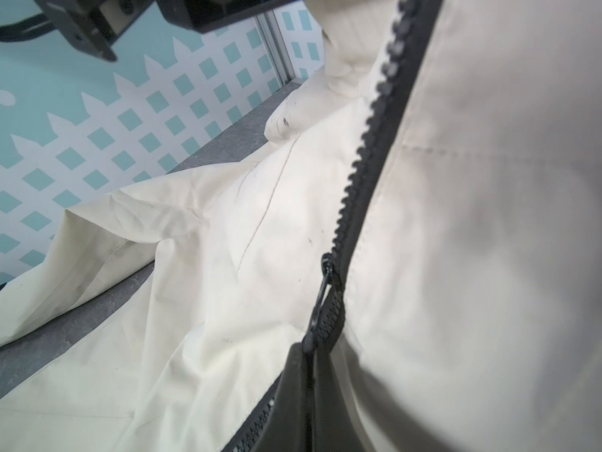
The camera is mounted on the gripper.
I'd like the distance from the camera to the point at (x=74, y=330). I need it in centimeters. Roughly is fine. about 32 centimeters
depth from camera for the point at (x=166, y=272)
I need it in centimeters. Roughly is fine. about 27 centimeters
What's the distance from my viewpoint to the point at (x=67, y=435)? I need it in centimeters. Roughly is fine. about 23 centimeters
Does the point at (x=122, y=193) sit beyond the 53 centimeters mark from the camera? no
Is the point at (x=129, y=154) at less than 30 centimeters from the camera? no
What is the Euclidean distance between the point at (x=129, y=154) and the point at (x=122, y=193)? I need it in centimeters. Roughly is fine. about 32 centimeters
